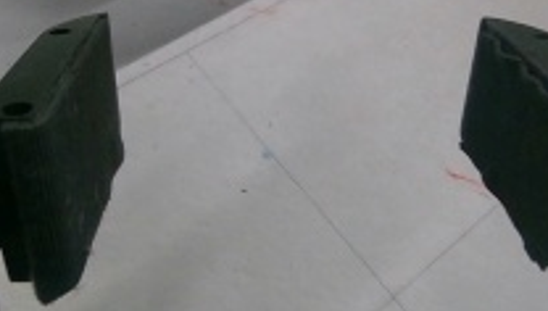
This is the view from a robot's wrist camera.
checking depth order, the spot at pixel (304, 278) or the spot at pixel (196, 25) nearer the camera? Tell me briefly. Going with the spot at pixel (304, 278).
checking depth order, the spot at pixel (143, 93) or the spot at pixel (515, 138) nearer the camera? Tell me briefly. Going with the spot at pixel (515, 138).
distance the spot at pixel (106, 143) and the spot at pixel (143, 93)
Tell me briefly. Around 6.7 cm.
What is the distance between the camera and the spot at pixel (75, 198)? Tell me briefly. 8.2 cm from the camera.
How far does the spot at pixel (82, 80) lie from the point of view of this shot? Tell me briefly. Close to 8.7 cm.
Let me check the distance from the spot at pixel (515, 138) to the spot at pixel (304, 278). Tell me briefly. I get 6.9 cm.
